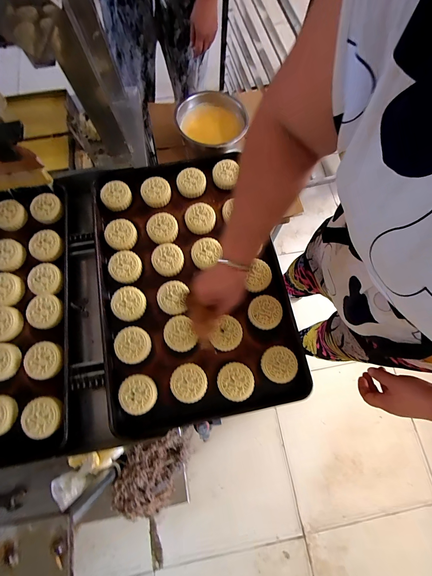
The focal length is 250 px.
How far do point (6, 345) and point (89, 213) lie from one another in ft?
1.34

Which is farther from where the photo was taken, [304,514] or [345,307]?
[304,514]

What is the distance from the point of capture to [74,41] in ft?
1.50

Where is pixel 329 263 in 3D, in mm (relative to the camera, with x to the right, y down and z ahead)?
(226, -49, 496)

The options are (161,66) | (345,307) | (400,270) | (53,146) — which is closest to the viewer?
(400,270)

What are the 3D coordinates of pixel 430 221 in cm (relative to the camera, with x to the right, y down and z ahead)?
(16.1, -5.0, 18.6)

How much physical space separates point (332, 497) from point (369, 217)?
132.1cm

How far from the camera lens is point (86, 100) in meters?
0.64

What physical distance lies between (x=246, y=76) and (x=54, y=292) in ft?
5.29

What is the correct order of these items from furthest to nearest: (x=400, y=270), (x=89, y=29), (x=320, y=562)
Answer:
1. (x=320, y=562)
2. (x=89, y=29)
3. (x=400, y=270)

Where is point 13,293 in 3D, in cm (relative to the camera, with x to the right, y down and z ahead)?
(-44.5, 1.2, 54.8)

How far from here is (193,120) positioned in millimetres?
846

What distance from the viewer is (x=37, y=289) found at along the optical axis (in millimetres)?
544

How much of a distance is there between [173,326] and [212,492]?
3.107 ft

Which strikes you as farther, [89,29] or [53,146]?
[89,29]

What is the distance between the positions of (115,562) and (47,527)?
3.492 feet

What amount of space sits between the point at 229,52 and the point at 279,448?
6.568ft

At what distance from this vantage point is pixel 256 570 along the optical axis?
94.5cm

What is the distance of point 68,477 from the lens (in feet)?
1.59

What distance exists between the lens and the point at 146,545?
3.384ft

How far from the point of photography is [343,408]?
1.15 m

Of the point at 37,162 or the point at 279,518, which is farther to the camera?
the point at 279,518

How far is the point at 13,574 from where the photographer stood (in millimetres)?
276
